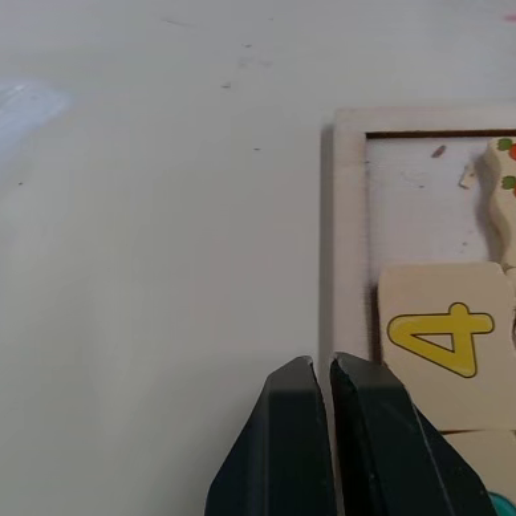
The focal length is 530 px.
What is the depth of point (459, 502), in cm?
6.4
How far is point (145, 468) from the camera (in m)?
0.108
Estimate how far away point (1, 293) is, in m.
0.128
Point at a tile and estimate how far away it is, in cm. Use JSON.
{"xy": [446, 315], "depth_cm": 10.9}
